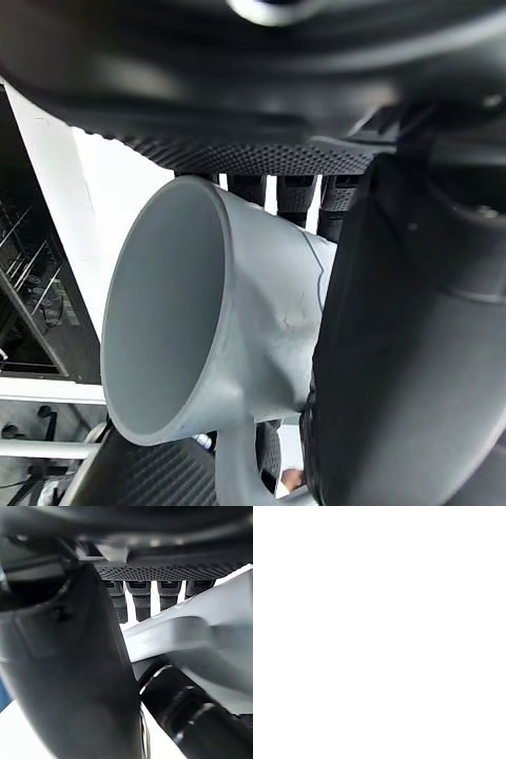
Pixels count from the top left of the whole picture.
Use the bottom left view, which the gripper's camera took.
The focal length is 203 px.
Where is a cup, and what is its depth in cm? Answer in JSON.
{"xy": [228, 651], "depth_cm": 8.2}
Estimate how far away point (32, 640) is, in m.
0.046
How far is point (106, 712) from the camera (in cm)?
6.1
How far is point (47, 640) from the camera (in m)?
0.047
